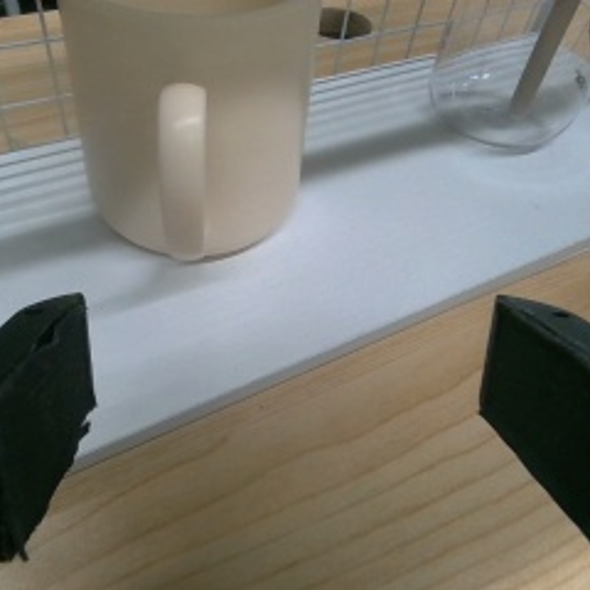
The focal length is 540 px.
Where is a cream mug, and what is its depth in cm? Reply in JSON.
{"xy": [190, 116], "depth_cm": 13.1}
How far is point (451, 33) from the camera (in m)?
0.243
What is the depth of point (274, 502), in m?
0.165
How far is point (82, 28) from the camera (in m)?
0.149
